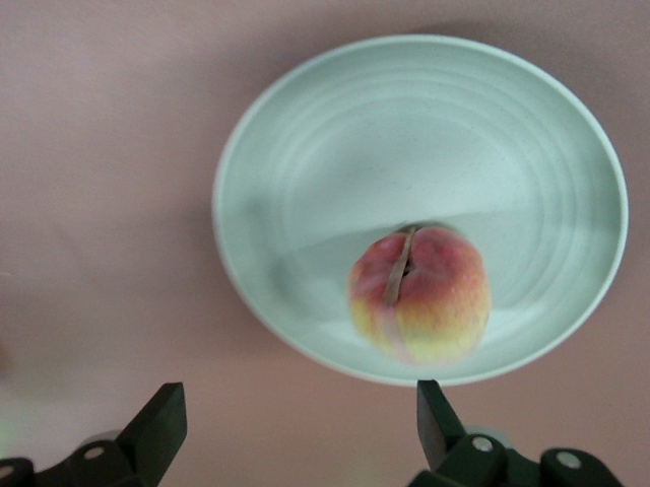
If I'm looking through this camera, how far away is pixel column 195, row 15? Give it in cm. No need to be exact. 20
What's the range from the camera to pixel column 508, row 149? Give it in cm. No need to be exact. 20
The pale green plastic plate at column 304, row 174 is how far from the camera? Give it in cm. No need to be exact. 23
Say the depth of pixel column 280, row 344. Give it in cm. No need to be exact. 33
Tell me whether pixel column 401, row 62 is closer to the camera than pixel column 169, row 285. Yep.
Range to pixel column 266, row 55? Give it in cm. No need to be exact. 21
How far does pixel column 509, row 229 lie from the point of view of this shot? Give it in cm. No need to be exact. 22
